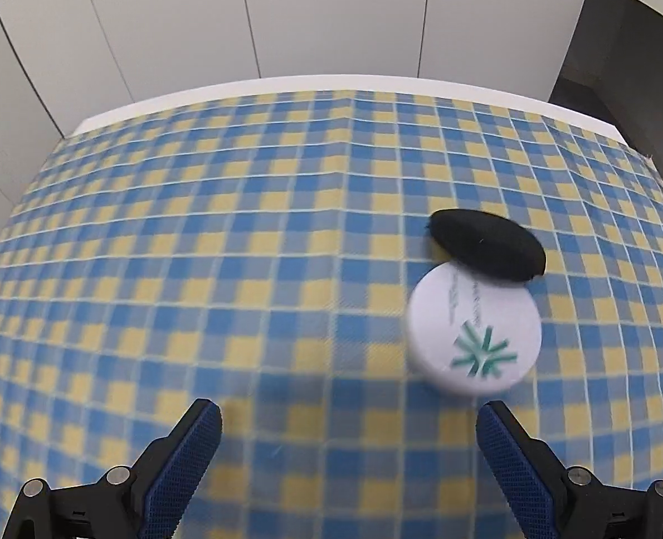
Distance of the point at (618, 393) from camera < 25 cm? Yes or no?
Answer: yes
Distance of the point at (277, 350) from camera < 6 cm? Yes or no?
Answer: no
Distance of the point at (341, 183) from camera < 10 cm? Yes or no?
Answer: no
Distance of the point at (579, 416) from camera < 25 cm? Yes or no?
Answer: yes
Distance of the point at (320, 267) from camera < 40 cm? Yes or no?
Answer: yes
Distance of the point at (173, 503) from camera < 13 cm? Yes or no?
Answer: yes
